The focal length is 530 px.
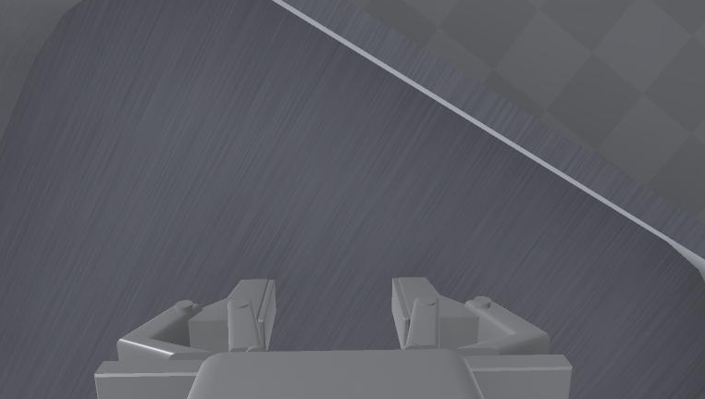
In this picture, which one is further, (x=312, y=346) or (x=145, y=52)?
(x=312, y=346)

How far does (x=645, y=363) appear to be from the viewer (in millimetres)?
185

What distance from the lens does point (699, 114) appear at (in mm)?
167

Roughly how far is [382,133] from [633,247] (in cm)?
9.1

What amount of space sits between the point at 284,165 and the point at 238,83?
2.8 cm

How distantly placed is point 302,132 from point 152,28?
53 mm

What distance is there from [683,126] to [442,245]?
0.083 m

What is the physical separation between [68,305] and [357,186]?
0.105 metres

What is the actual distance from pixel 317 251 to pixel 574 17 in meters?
0.105

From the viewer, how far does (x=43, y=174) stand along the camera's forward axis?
0.532ft

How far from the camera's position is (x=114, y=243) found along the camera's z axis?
6.64 inches

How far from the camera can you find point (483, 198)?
0.168 m

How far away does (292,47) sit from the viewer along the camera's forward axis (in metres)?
0.155

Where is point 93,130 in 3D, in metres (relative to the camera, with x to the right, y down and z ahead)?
(-0.079, -0.021, 0.159)

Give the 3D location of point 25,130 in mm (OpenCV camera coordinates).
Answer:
(-100, -21, 158)

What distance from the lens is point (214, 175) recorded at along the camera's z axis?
164 millimetres

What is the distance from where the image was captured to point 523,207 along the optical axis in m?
0.169

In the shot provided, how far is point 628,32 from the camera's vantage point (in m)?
0.160

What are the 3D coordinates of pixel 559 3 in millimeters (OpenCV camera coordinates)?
(61, -58, 157)
